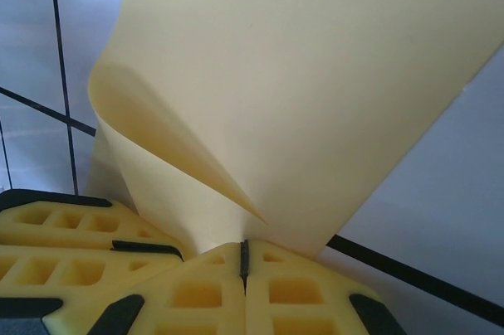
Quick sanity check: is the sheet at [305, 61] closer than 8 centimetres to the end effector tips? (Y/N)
Y.
